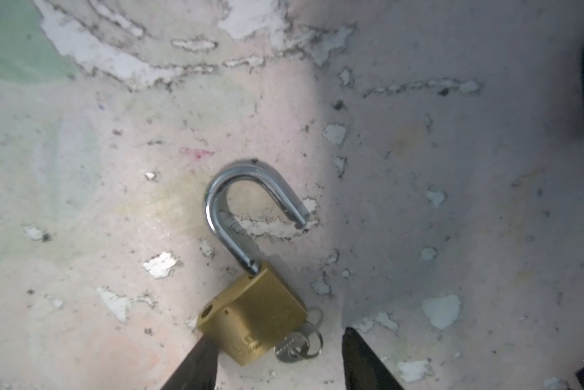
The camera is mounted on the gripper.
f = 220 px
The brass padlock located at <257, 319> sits 0.7 in from the gripper's fingertips.
